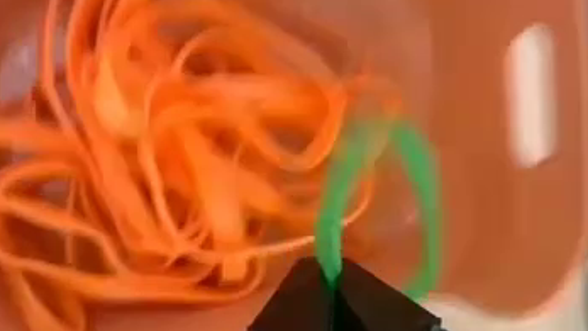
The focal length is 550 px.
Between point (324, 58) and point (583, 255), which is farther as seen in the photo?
point (324, 58)

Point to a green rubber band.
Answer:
(380, 197)

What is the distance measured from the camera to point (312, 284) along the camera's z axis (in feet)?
0.29

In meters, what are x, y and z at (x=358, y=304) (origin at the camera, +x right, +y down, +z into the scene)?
(0.009, 0.020, 0.080)

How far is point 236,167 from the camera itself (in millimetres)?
131

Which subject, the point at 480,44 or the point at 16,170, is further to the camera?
the point at 480,44

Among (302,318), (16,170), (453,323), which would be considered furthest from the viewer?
(453,323)

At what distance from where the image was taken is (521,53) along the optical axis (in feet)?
0.47

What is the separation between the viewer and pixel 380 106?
0.16 meters

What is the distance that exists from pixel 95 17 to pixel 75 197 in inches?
1.65

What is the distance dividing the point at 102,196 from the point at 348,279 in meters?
0.07

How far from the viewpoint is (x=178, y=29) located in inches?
5.22

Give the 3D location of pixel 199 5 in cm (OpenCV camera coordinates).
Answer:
(-2.3, -3.8, 13.4)

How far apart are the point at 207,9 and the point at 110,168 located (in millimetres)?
45

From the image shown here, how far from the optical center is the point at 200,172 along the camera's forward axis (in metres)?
0.12

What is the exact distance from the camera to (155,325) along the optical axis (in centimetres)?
13.4

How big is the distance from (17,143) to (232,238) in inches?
2.09

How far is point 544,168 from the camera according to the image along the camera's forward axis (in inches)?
5.54
